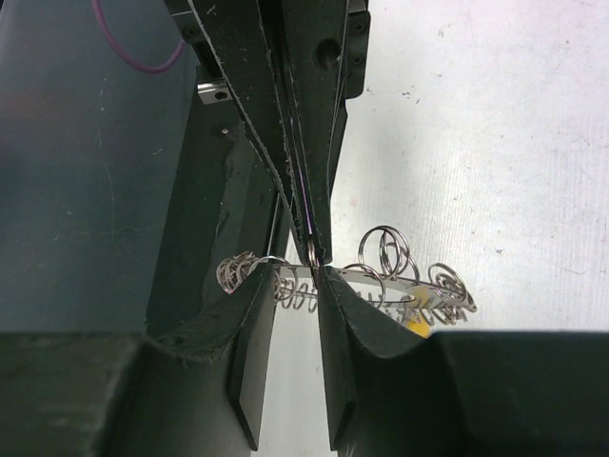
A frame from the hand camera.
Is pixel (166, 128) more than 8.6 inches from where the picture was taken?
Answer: Yes.
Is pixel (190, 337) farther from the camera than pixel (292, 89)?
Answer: No.
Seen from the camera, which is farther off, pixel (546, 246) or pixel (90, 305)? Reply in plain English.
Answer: Depth comparison of pixel (546, 246) and pixel (90, 305): the farther is pixel (90, 305).
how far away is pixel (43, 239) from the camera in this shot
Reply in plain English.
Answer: Along the camera's viewing axis, pixel (43, 239) is 19.6 inches out.
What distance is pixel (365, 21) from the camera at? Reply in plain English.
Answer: Looking through the camera, pixel (365, 21) is about 5.6 inches away.
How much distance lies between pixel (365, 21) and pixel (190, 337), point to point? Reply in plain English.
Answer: A string stretched from pixel (365, 21) to pixel (190, 337) would measure 5.1 inches.
